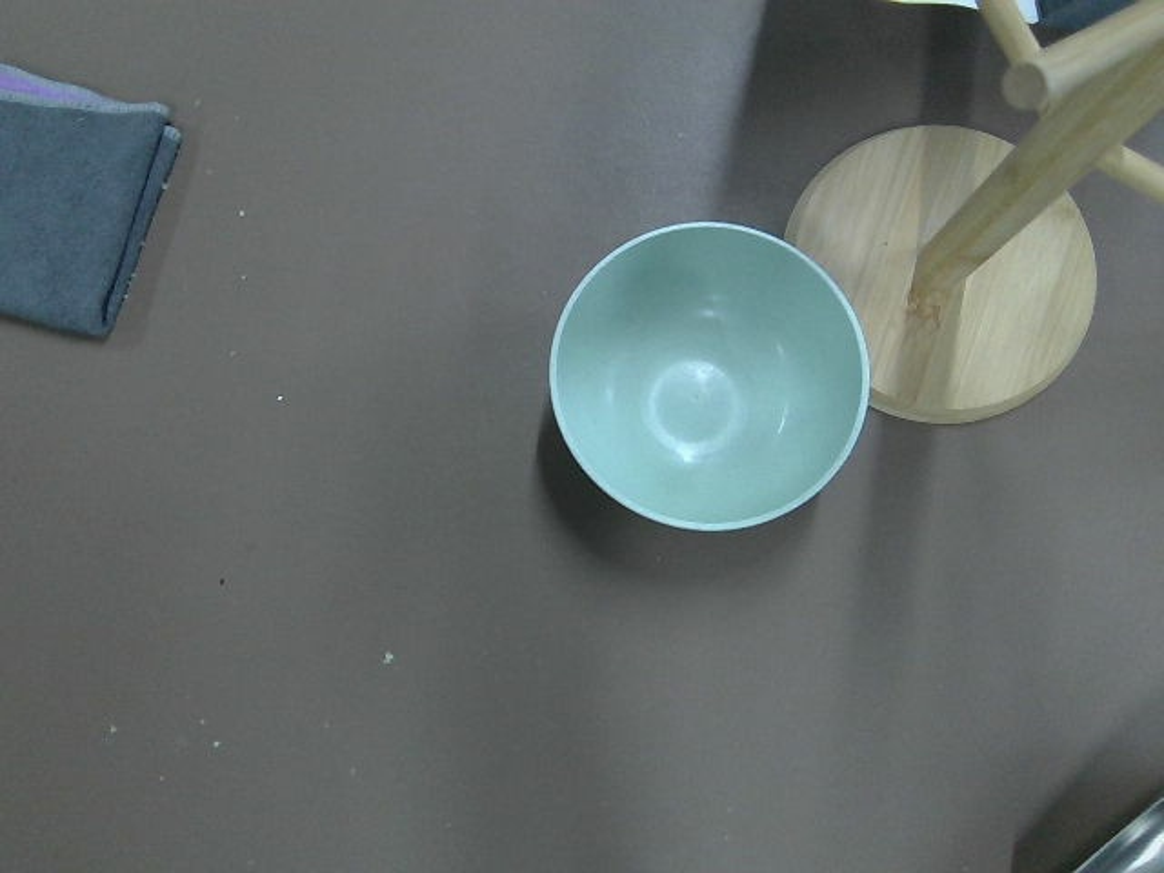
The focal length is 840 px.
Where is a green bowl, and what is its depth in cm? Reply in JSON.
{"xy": [710, 359], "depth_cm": 40.6}
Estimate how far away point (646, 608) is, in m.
0.396
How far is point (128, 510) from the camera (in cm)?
41.4
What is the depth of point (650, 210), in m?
0.432
